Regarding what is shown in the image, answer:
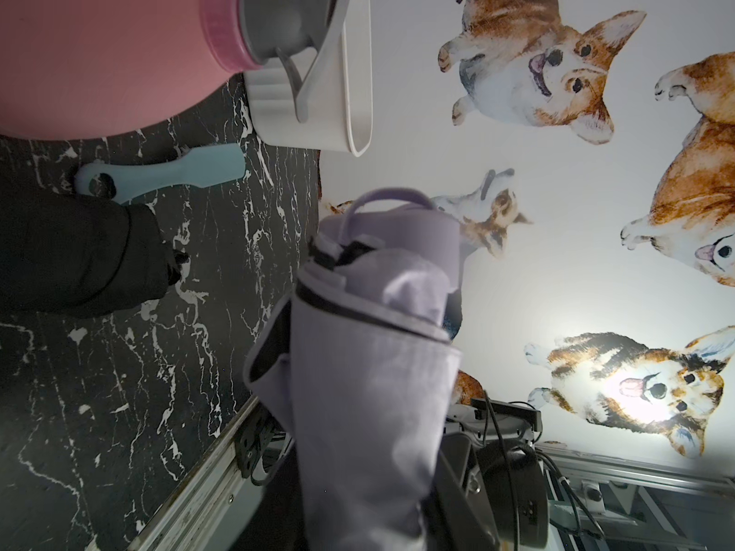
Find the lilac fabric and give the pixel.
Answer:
(366, 381)

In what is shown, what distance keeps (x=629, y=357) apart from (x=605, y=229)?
0.274m

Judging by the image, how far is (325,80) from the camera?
33.3 centimetres

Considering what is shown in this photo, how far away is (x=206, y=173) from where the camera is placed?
29.5 cm

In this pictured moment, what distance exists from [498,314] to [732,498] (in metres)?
0.614

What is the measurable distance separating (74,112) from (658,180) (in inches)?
33.05

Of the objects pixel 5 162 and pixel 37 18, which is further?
pixel 5 162

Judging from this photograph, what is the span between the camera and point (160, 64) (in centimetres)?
13.1

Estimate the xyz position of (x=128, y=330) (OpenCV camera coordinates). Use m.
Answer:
(-0.191, 0.041, 0.247)

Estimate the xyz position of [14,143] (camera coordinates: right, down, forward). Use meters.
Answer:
(-0.197, -0.069, 0.170)

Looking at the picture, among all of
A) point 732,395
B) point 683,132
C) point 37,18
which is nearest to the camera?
point 37,18

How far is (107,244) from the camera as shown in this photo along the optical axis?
6.84 inches

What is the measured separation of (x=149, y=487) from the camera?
277mm

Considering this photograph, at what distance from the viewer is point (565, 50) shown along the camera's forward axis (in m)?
0.567

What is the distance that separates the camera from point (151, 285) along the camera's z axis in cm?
20.1

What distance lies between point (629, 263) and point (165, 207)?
0.807m

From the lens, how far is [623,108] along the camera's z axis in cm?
57.5

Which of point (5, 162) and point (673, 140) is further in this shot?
point (673, 140)
